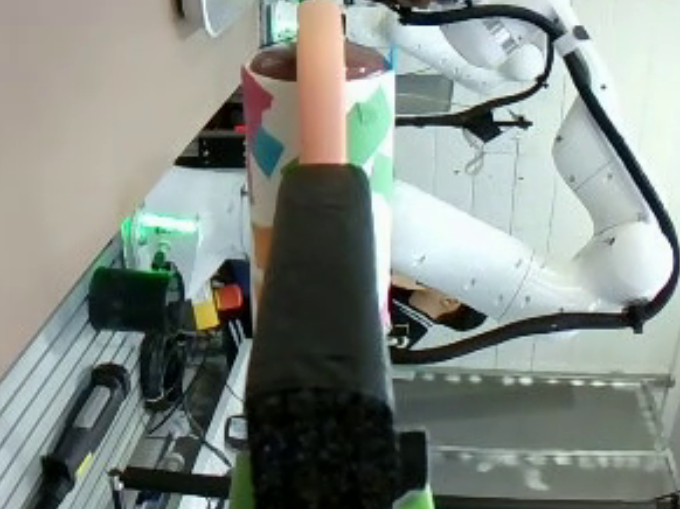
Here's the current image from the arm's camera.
(1) Do you think the pink roller handle at (321, 61) or the spot at pixel (550, 38) is closer to the camera?
Solution: the pink roller handle at (321, 61)
(2) Do you think the spot at pixel (139, 358) or the spot at pixel (82, 419) is closer to the camera?
Solution: the spot at pixel (82, 419)
(3) Do you think the spot at pixel (561, 290) or the spot at pixel (318, 152) is closer to the camera?
Solution: the spot at pixel (318, 152)
(4) Do you think the spot at pixel (557, 197) or the spot at pixel (297, 337) is closer to the camera?
Solution: the spot at pixel (297, 337)
